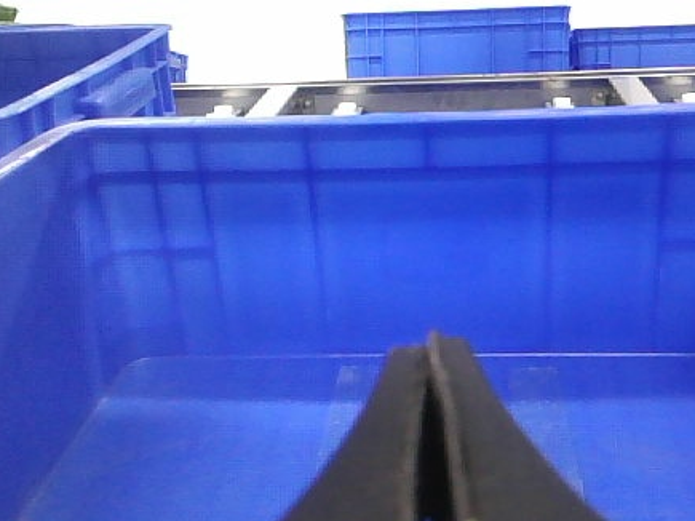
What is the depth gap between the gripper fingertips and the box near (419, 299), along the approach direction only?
13 inches from the fingertips.
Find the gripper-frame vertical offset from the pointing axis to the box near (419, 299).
Shift 6 inches down.
